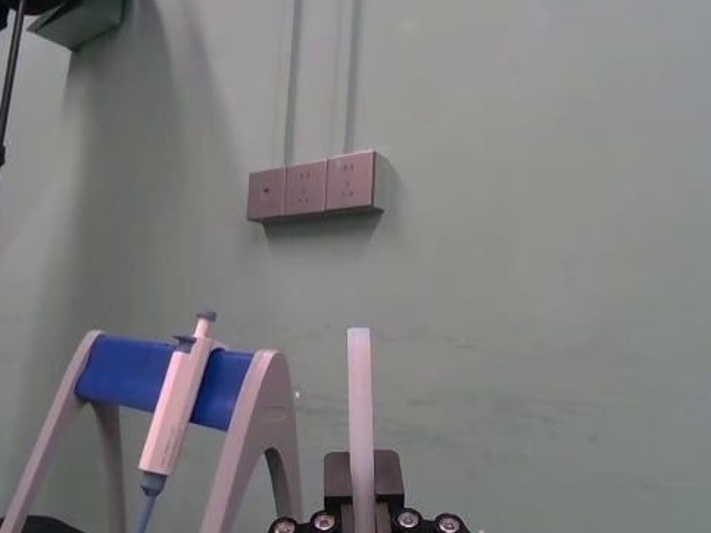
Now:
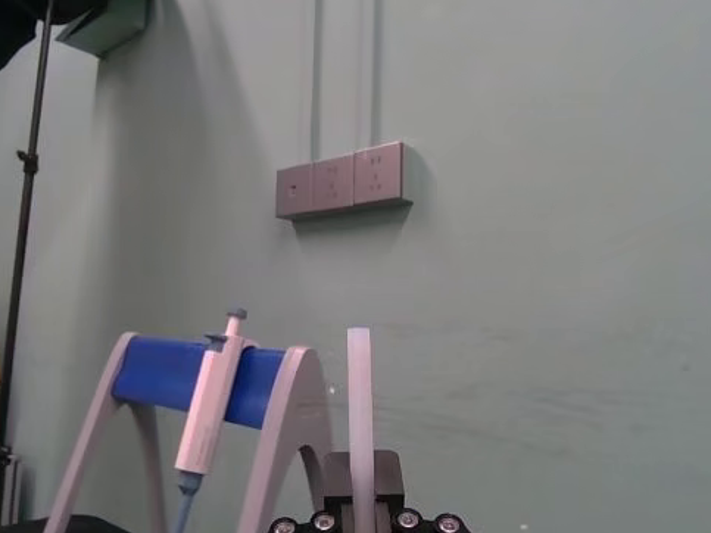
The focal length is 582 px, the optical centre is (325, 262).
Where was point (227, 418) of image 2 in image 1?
[192, 420]
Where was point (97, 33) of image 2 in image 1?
[71, 25]
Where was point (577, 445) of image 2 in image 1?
[535, 453]
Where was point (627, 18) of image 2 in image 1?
[595, 42]
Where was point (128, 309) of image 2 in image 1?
[93, 307]
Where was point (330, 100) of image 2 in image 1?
[305, 106]
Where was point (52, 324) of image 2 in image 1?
[12, 320]
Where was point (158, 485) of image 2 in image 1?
[118, 486]
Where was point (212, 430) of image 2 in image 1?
[177, 431]
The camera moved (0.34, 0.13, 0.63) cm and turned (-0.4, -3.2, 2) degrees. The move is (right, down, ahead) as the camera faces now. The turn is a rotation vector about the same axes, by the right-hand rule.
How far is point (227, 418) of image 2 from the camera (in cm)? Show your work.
Match in image 1: (192, 420)
Lens distortion: small
With the camera's turn undone = (192, 420) rotated by (0.4, 3.2, -2) degrees = (231, 418)
Disparity in x = 231 - 227 = 4 px, too small to triangulate
Depth ~ 51.0 cm
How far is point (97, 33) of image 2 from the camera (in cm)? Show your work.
Match in image 1: (71, 25)
Lens distortion: small
With the camera's turn undone = (71, 25) rotated by (0.4, 3.2, -2) degrees = (100, 34)
Disparity in x = 100 - 97 = 3 px, too small to triangulate
Depth ~ 148.4 cm
